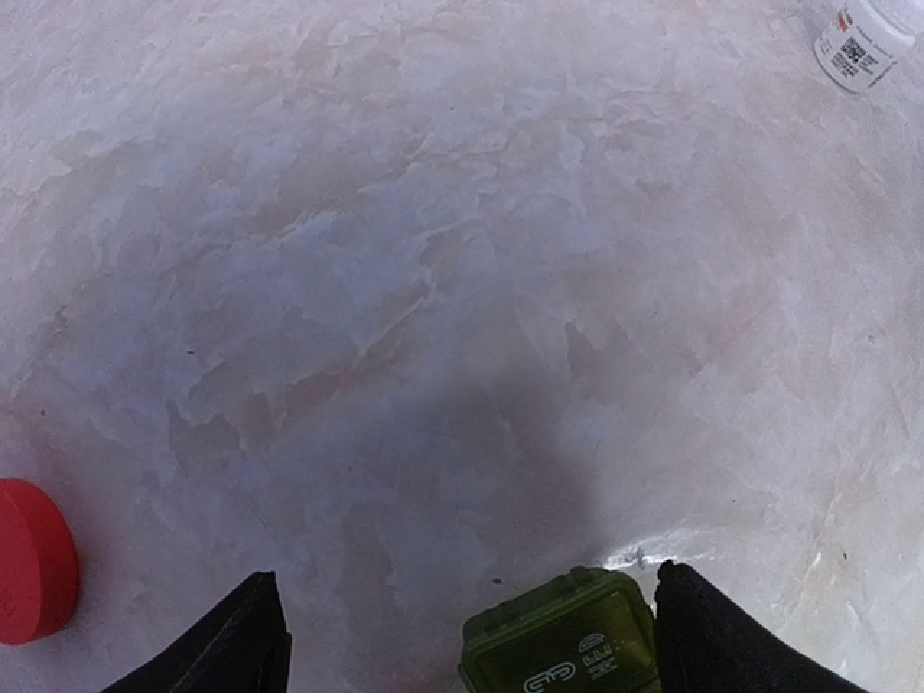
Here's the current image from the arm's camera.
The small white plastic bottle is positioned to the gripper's right.
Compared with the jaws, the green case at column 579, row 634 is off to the right.
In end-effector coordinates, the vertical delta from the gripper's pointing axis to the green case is 5 mm down.
